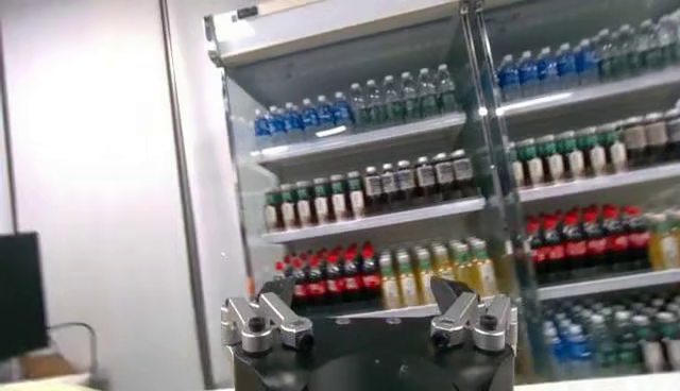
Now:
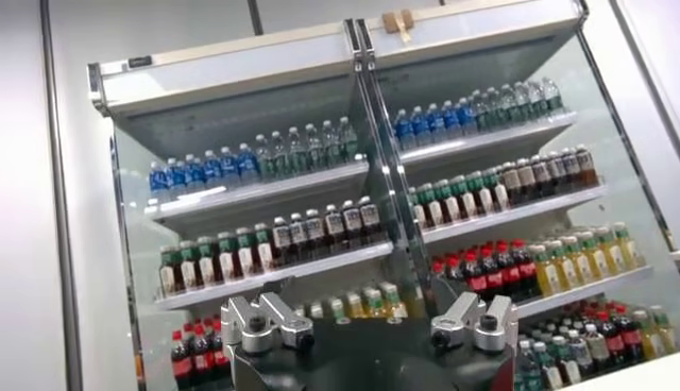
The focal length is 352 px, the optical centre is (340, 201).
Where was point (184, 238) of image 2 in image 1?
[283, 180]
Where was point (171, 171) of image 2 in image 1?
[273, 118]
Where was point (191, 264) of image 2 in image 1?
[291, 205]
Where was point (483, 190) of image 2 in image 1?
[596, 149]
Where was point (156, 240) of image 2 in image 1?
[260, 181]
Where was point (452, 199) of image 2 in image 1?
[556, 157]
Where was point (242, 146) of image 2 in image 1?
[338, 94]
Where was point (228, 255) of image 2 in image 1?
[323, 200]
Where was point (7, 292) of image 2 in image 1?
[146, 215]
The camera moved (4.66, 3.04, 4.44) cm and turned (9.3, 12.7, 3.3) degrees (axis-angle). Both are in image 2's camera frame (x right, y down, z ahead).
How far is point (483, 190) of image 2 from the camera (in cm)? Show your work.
In image 1: (596, 149)
Lens distortion: small
Without the rotation = (596, 149) rotated by (-9.3, -12.7, -3.3) degrees = (488, 199)
Parallax in y = 199 − 190 = 9 px, too small to triangulate
Depth ≈ 142.3 cm
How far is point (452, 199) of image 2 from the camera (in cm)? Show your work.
In image 1: (556, 157)
Lens distortion: small
Without the rotation = (556, 157) rotated by (-9.3, -12.7, -3.3) degrees = (458, 207)
Parallax in y = 207 − 199 = 8 px, too small to triangulate
Depth ≈ 140.5 cm
